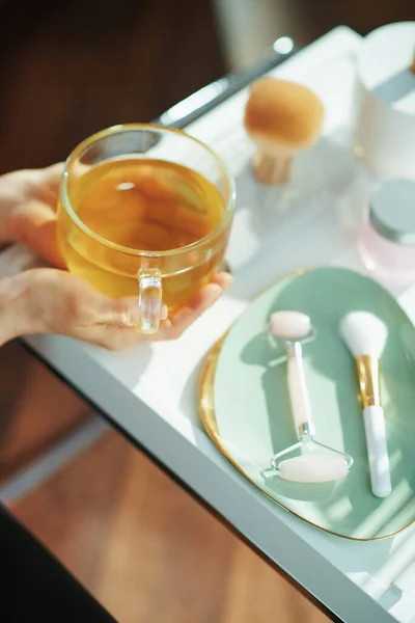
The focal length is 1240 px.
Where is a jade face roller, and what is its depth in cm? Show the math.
Location: (307, 443)
Endpoints: (286, 310), (313, 481)
Span in pixels = √((313 − 286)² + (481 − 310)²) = 173 px
Real span ≈ 12.3 cm
Distance = focal length × real span ÷ span in pixels = 1240 × 12.3 ÷ 173 = 88.2 cm
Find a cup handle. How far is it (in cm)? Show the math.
Location: (149, 300)
Endpoints: (148, 333), (149, 268)
Span in pixels = √((149 − 148)² + (333 − 268)²) = 65 px
Real span ≈ 4.5 cm
Distance = focal length × real span ÷ span in pixels = 1240 × 4.5 ÷ 65 = 85.8 cm
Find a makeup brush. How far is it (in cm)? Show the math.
Location: (368, 376)
Endpoints: (360, 312), (383, 496)
Span in pixels = √((383 − 360)² + (496 − 312)²) = 185 px
Real span ≈ 13.8 cm
Distance = focal length × real span ÷ span in pixels = 1240 × 13.8 ÷ 185 = 92.5 cm
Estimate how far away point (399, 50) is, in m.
1.025
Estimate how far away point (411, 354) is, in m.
0.941
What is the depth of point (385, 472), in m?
0.868
